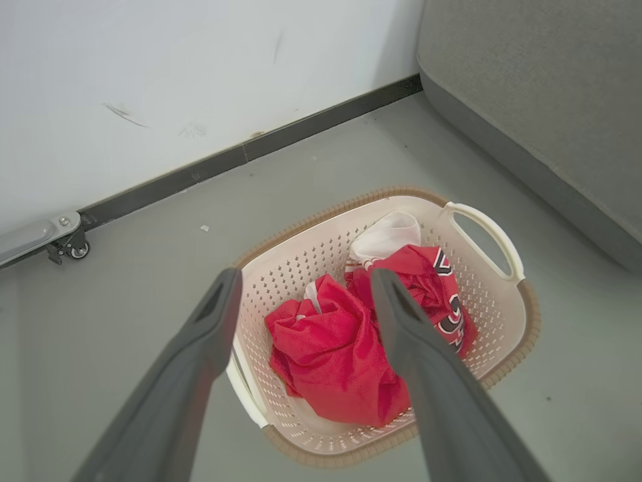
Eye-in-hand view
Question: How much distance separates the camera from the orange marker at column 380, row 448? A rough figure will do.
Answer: The camera can't see the orange marker from here.

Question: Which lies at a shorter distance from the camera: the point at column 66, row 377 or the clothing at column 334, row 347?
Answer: Closer: the clothing at column 334, row 347

